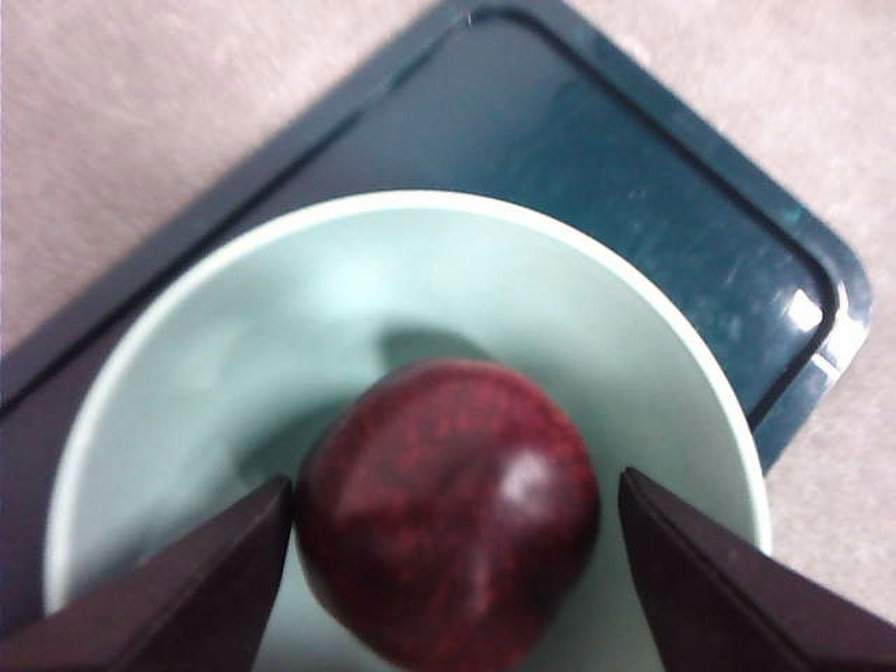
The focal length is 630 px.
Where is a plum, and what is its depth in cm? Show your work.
Pixel: (448, 513)
Edges: (352, 632), (549, 399)
Size in the image = sqrt((549 - 352)**2 + (632 - 399)**2) = 305 px
Actual size ~ 5.0 cm
Depth = focal length * actual size / size in the image = 630 * 5.0 / 305 = 10.3 cm
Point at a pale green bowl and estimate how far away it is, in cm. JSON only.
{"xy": [223, 363], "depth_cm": 13.4}
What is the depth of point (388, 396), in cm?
11.2
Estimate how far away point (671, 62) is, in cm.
21.0
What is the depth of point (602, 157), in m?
0.20
